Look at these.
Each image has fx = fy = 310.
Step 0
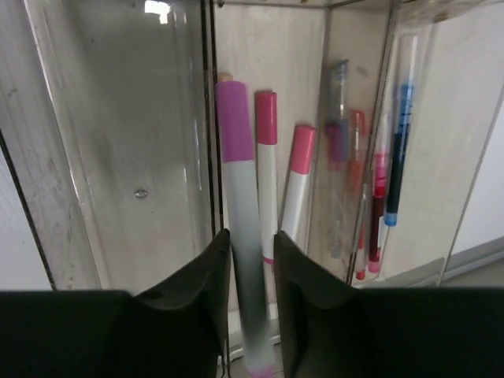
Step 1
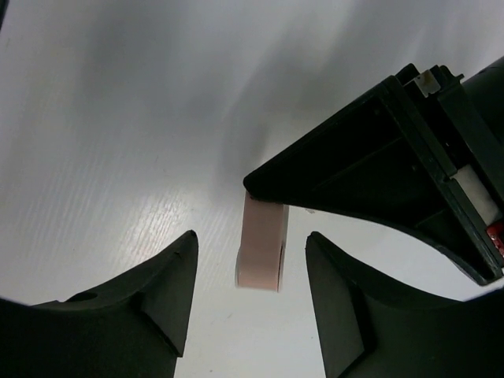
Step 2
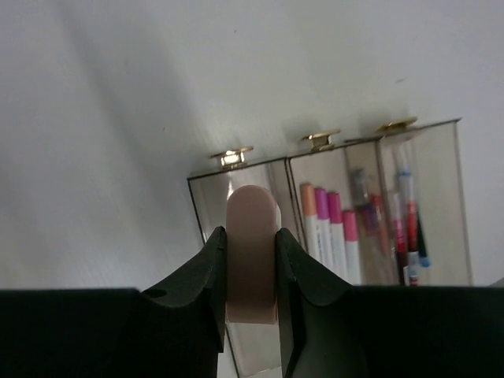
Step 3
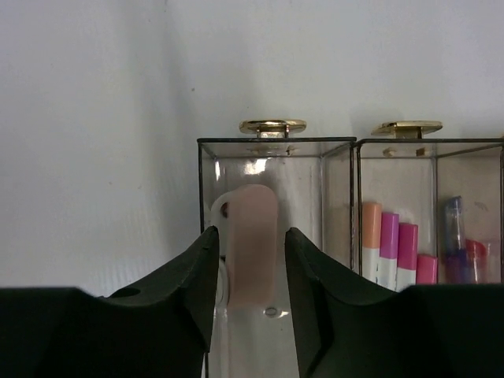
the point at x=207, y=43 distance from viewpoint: 213 mm.
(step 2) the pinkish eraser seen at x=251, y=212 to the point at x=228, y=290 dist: 33 mm.
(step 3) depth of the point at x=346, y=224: 216 mm.
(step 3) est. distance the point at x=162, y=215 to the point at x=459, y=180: 209 mm.
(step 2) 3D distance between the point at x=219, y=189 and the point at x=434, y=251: 254 mm.
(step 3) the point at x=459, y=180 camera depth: 216 mm.
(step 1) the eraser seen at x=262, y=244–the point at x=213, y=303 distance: 154 mm.
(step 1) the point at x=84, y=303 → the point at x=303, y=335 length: 310 mm.
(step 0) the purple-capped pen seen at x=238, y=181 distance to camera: 117 mm.
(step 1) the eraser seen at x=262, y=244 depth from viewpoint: 166 mm.
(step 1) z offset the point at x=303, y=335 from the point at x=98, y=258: 84 mm.
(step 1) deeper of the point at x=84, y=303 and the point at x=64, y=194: The point at x=64, y=194.
